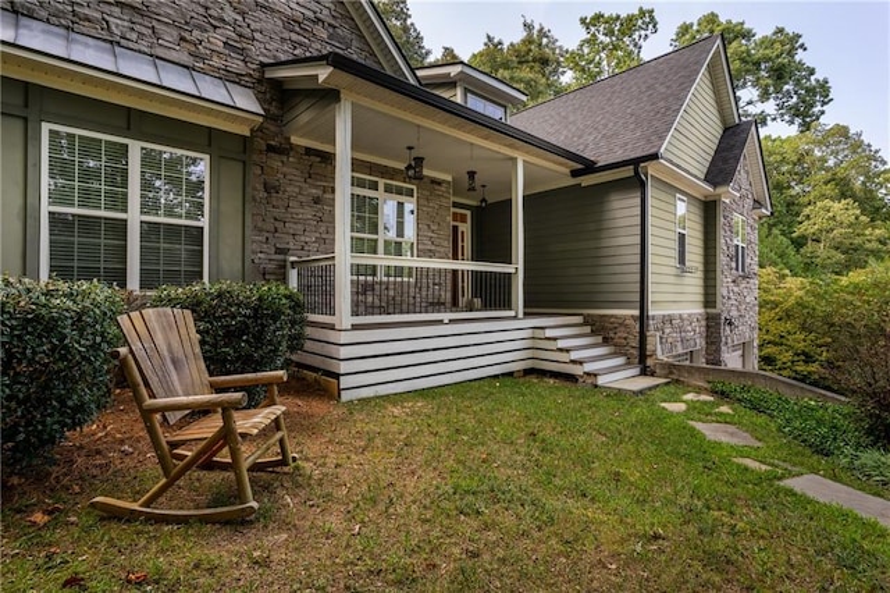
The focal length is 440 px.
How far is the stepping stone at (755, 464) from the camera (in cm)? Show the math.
Edges: (733, 457), (769, 470)
Real span ≈ 31.4 cm
Apparent span = √((769 - 733)² + (470 - 457)²) = 38 px
Depth = focal length × real span / apparent span = 440 × 31.4 / 38 = 363.6 cm
